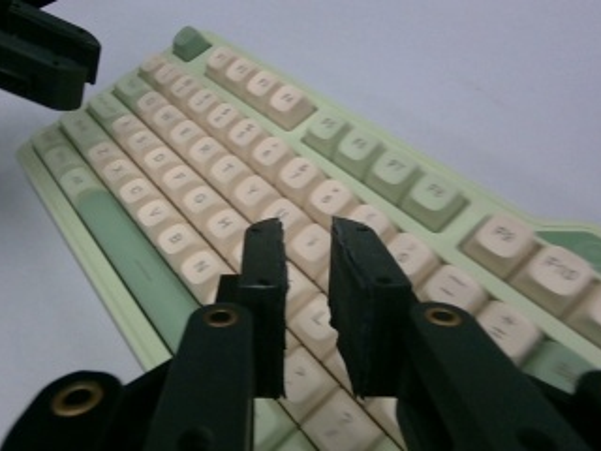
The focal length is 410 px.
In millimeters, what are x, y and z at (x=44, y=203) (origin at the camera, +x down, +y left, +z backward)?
(-11, 136, -206)

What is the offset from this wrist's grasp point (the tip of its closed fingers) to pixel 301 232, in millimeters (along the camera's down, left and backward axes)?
(-4, 0, -48)

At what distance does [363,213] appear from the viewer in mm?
158

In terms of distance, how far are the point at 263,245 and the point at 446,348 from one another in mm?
41

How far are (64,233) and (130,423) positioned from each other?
156mm

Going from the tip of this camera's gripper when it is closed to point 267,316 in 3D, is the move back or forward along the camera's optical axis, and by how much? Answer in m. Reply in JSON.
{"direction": "back", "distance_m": 0.038}

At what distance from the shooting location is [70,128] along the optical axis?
0.219m

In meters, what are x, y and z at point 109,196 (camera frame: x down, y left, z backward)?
(-0.014, 0.092, -0.191)

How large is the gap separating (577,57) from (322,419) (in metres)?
0.257

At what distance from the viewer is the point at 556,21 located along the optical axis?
275mm

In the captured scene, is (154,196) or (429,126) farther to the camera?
(429,126)

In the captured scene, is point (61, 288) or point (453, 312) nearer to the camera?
point (453, 312)

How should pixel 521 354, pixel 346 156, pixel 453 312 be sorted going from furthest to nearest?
1. pixel 346 156
2. pixel 521 354
3. pixel 453 312

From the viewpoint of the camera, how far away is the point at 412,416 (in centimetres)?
7.2

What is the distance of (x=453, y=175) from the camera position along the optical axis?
171 millimetres

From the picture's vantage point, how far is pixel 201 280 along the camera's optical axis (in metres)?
0.154

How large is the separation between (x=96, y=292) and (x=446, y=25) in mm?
277

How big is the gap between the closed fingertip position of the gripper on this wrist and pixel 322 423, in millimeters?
54

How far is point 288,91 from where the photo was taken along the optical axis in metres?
0.200

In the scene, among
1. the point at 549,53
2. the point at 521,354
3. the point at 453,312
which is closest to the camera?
the point at 453,312

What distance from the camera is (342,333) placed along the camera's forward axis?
3.53 inches

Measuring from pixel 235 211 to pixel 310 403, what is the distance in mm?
84

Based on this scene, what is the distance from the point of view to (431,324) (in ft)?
0.231

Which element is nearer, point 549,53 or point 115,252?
point 115,252

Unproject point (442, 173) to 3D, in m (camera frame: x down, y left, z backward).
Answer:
(-0.021, -0.057, -0.171)

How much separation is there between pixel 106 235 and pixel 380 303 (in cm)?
14.2

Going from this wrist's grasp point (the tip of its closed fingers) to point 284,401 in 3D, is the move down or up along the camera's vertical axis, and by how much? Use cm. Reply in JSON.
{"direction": "down", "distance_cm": 4.9}
